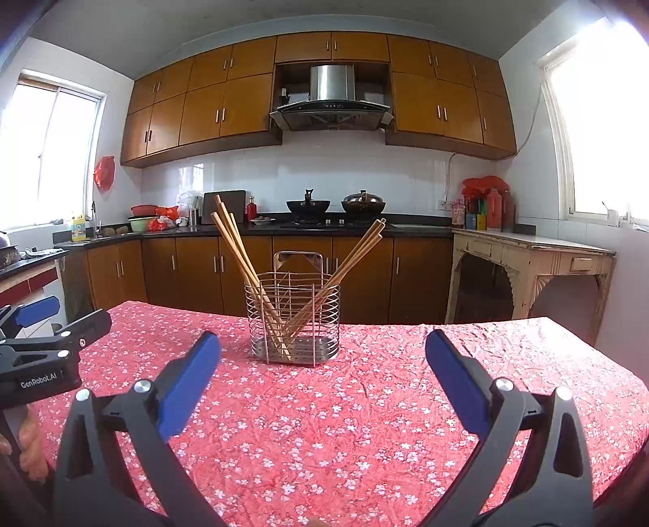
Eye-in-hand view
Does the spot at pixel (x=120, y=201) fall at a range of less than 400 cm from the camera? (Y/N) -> Y.
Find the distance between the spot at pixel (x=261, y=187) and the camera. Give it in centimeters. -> Approximately 203.6 cm.
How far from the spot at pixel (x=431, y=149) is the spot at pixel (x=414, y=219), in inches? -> Approximately 25.9 in.
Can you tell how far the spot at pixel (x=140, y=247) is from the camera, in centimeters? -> Approximately 160.1 cm.
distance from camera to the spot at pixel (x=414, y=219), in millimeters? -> Approximately 1993 mm.
